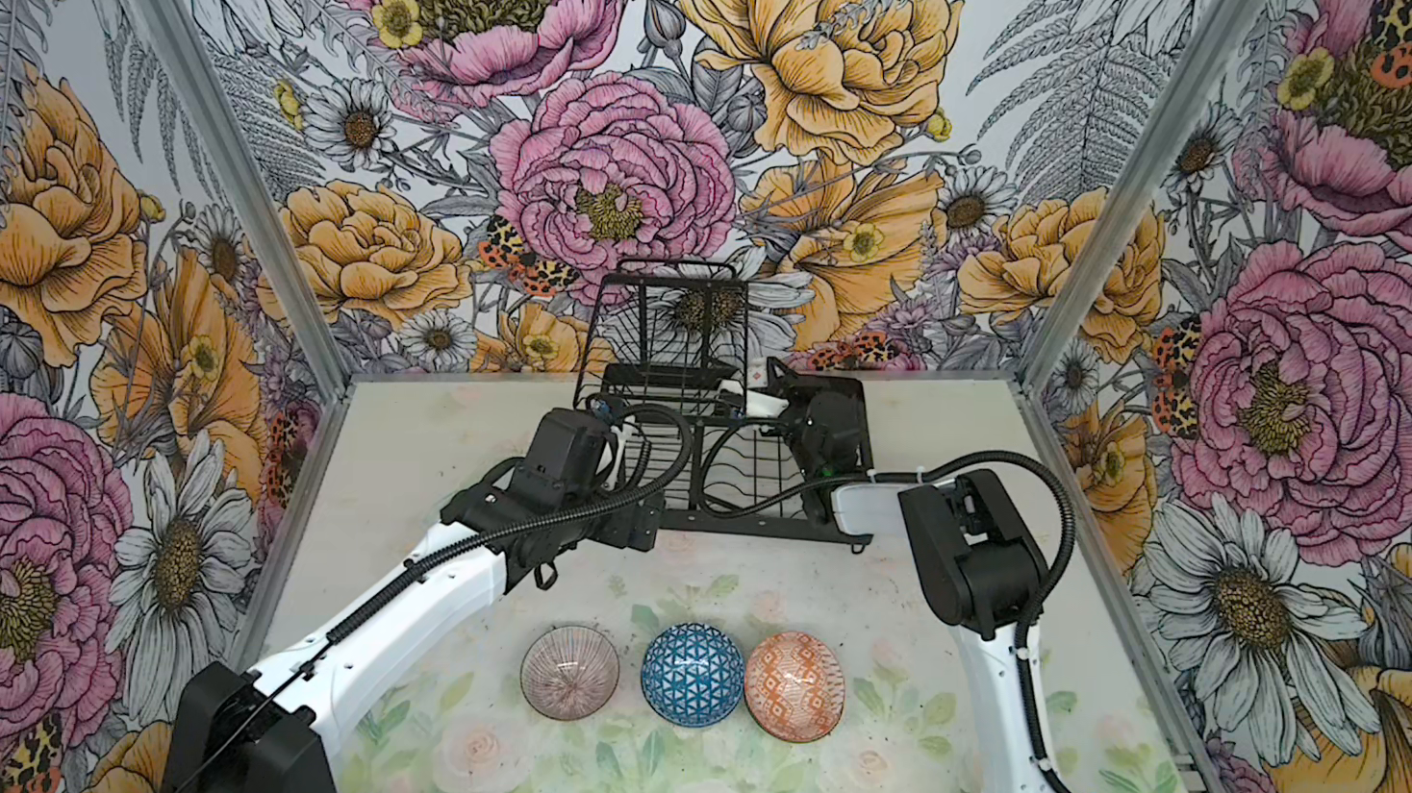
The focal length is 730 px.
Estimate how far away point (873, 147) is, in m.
0.975
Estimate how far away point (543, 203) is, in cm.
103.4
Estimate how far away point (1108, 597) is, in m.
1.003
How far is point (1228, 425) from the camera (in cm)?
85.9
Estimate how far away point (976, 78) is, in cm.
90.8
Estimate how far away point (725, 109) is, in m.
0.934
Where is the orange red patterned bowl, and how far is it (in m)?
(794, 687), 0.865 m
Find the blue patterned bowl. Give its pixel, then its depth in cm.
(693, 672), 87.4 cm
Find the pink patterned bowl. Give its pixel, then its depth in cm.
(570, 671), 89.6 cm
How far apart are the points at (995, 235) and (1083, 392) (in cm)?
29.5
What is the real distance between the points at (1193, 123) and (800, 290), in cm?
52.5
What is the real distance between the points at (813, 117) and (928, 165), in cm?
17.9
